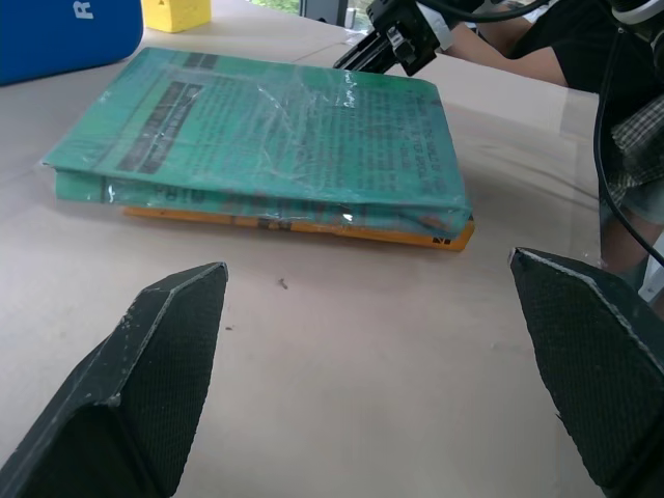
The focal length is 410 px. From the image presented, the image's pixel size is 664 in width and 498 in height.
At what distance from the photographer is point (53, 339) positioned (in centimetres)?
16.9

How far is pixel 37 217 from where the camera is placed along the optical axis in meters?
0.224

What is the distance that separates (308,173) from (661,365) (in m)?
0.187

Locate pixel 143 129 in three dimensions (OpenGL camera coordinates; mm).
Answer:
(-110, 71, -238)

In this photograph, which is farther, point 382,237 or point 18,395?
point 382,237

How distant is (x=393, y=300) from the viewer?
0.208 meters

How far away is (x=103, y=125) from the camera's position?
23.6 centimetres

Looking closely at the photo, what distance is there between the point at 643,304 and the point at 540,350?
0.99 inches

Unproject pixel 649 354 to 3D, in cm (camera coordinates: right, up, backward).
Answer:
(4.6, -1.5, -5.8)

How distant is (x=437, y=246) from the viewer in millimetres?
239

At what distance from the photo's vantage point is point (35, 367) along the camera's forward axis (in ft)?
0.521

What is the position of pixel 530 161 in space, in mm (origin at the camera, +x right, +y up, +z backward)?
(182, 82, -373)

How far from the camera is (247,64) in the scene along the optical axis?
0.304 metres

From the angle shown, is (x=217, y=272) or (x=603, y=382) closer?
(x=603, y=382)

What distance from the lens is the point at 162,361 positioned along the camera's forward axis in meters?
0.066

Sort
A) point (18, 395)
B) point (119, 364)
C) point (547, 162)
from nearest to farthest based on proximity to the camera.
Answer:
1. point (119, 364)
2. point (18, 395)
3. point (547, 162)

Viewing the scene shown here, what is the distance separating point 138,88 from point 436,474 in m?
0.278

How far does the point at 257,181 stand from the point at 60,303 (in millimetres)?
109

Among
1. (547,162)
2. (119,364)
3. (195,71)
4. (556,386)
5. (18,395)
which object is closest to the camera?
(119,364)

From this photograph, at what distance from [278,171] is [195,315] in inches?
6.07

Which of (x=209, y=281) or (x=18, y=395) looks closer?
(x=209, y=281)

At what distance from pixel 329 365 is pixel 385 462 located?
45 mm

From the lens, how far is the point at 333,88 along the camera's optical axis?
29.7cm
